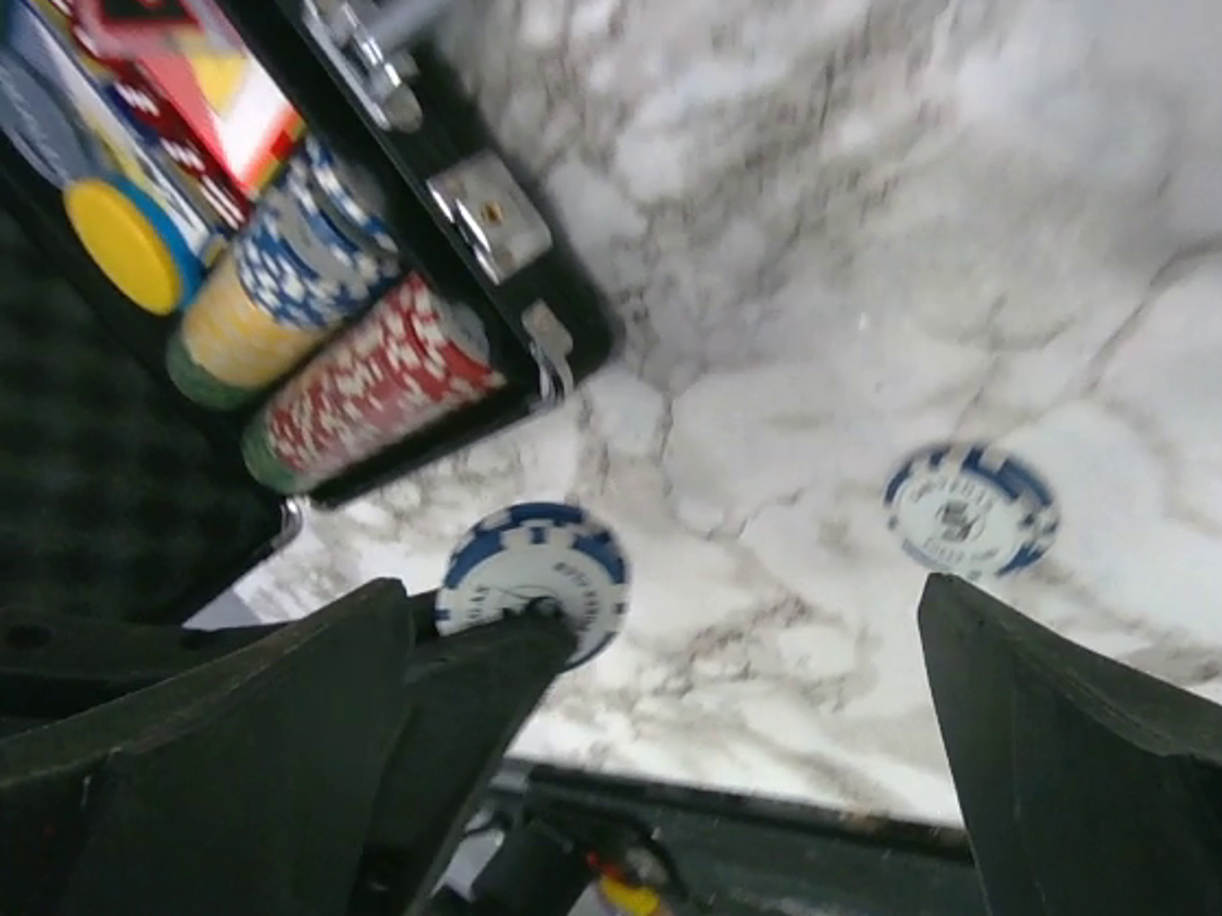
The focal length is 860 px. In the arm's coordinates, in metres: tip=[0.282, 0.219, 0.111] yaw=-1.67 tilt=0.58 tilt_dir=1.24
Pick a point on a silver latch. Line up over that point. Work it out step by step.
Silver latch: pixel (503, 228)
Spot straight below the gripper: (892, 331)
Error right in the image ≈ -0.097 m
Error up in the image ≈ 0.014 m
Image right, in the arm's axes = (cos(yaw), sin(yaw)) = (cos(-1.67), sin(-1.67)) = (-0.099, -0.995)
Image up, in the arm's axes = (-sin(yaw), cos(yaw)) = (0.995, -0.099)
Move = error right × image right + error up × image up = -0.097 × (-0.099, -0.995) + 0.014 × (0.995, -0.099) = (0.024, 0.095) m
Goal = tip + move = (0.282, 0.219) + (0.024, 0.095) = (0.306, 0.314) m
Distance to move = √(0.024² + 0.095²) = 0.098 m
Already lined up (within 0.02 m)? 0.098 ≥ 0.02, so no
